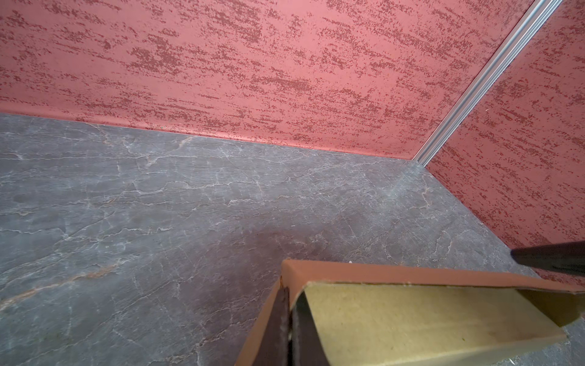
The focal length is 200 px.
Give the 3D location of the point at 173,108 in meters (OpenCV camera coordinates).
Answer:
(-0.222, -0.130, 0.390)

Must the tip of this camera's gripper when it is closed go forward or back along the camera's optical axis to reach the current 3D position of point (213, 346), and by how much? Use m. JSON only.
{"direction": "forward", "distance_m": 0.094}

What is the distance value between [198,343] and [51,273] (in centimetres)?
14.9

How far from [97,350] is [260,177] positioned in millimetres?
270

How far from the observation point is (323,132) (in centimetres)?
52.8

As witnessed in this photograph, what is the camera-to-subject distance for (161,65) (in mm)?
341

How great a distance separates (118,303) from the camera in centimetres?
18.8

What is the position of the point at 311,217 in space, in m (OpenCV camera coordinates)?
(0.035, 0.056, 0.343)

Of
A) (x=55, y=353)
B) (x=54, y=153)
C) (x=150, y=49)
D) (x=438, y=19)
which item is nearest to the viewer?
(x=55, y=353)

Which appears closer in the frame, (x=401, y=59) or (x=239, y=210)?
(x=239, y=210)

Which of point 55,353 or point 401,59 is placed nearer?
point 55,353

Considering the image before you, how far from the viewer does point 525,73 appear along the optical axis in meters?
0.505

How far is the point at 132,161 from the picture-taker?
1.015ft

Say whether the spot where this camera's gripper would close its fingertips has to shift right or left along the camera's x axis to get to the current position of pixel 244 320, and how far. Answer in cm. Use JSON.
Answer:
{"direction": "left", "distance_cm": 4.6}

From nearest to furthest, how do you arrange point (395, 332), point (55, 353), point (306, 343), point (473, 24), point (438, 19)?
point (306, 343) < point (395, 332) < point (55, 353) < point (438, 19) < point (473, 24)

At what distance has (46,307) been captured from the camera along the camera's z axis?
0.565 feet

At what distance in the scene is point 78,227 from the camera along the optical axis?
0.223 meters

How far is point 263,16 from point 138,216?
335 mm

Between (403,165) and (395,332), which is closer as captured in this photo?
(395,332)

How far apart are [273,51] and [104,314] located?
40.4 cm

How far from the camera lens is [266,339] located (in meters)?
0.066

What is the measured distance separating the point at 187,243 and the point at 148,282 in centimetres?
5.2

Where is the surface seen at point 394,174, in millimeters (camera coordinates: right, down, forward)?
(281, -17, 554)

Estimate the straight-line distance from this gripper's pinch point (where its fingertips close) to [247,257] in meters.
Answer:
0.178

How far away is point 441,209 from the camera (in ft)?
1.644

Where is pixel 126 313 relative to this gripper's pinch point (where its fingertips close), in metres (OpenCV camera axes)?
(-0.147, 0.061, 0.092)

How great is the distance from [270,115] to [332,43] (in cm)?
17.7
